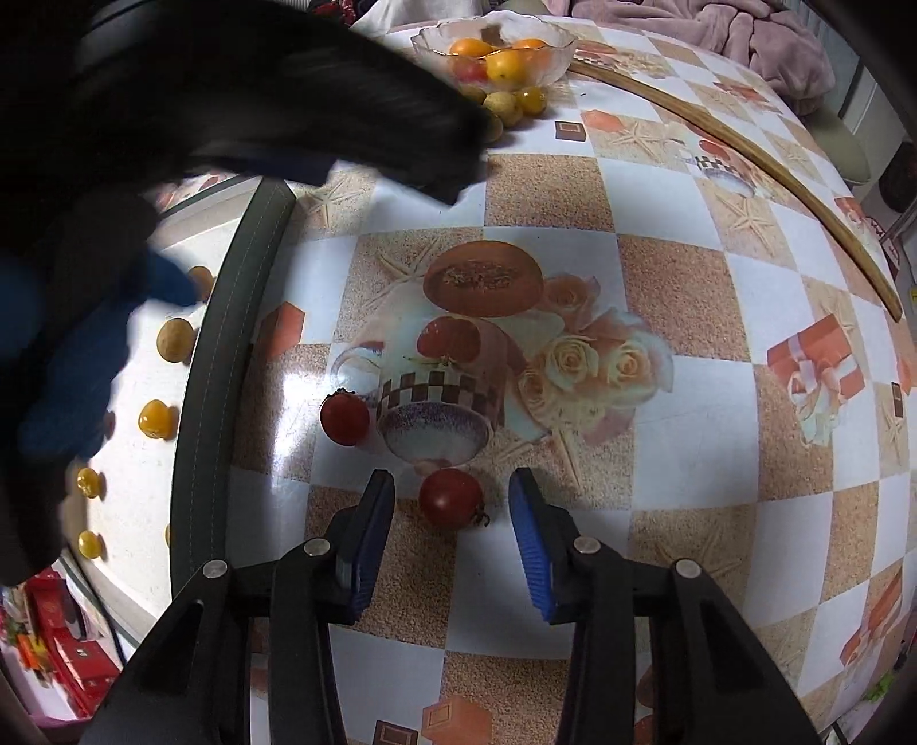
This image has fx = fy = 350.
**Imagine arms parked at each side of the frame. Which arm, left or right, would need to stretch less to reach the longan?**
left

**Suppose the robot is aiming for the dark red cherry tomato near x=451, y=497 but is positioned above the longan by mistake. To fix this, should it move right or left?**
right

